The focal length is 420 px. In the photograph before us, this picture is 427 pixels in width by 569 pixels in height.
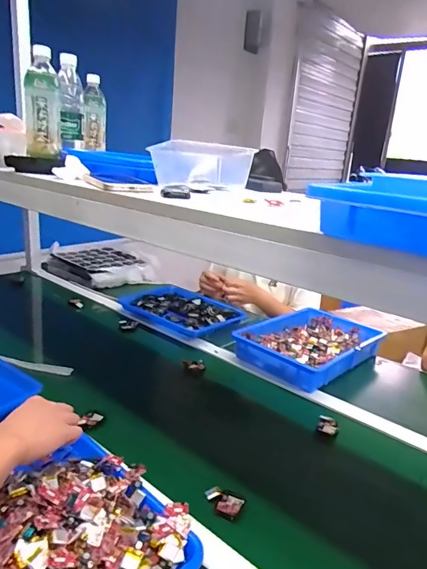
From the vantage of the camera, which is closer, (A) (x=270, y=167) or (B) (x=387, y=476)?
(B) (x=387, y=476)

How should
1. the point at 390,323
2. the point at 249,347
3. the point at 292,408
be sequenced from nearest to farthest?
the point at 249,347 < the point at 292,408 < the point at 390,323

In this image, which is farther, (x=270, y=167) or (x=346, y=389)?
(x=270, y=167)

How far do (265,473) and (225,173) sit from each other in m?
0.846

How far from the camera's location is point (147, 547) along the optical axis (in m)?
0.497

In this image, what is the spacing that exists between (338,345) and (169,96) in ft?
6.028

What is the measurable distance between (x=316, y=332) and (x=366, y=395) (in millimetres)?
198

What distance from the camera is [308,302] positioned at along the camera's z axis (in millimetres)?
1311

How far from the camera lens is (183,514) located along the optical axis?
527 millimetres

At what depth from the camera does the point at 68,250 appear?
153.0 cm

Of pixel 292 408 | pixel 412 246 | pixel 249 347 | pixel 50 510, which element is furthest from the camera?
pixel 292 408

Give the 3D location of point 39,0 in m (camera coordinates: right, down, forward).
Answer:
(-0.546, -0.890, 1.333)

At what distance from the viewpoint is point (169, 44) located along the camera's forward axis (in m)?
2.194

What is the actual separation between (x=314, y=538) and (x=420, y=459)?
0.281m

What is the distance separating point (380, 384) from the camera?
1.071m

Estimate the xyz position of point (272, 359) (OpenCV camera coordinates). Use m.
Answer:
(0.132, 0.169, 0.949)

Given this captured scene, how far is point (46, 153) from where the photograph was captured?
0.774m

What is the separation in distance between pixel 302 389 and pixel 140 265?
770mm

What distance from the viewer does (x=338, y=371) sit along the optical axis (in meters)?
0.945

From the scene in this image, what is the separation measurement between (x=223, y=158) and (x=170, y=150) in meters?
0.109

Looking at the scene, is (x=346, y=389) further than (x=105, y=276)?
No

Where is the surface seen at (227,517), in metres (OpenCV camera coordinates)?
(0.019, 0.320, 0.583)

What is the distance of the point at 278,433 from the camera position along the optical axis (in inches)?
46.31
